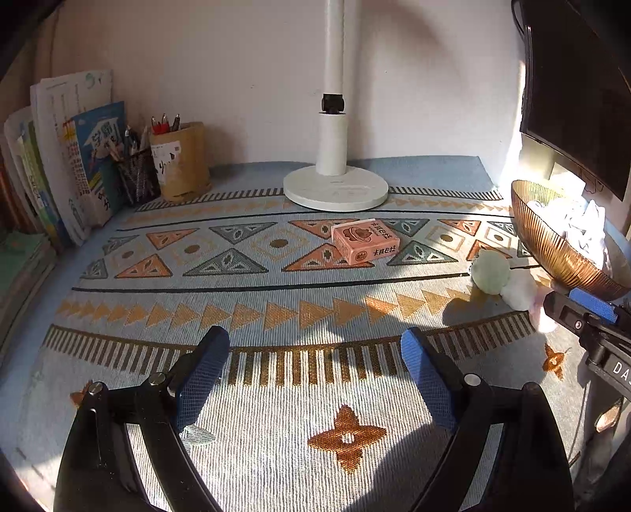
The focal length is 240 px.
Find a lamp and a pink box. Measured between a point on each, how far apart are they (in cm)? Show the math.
Lamp: pixel (335, 189), depth ≈ 32.1 cm
Pink box: pixel (364, 240), depth ≈ 22.4 cm
Offset in the image plane ≈ 8.1 cm
Depth offset = 32.1 - 22.4 = 9.7 cm
Total distance = √(offset in the image plane² + depth offset²) = √(8.1² + 9.7²) = 12.6 cm
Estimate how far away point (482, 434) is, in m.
0.042
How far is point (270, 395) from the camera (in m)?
0.133
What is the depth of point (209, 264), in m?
0.228
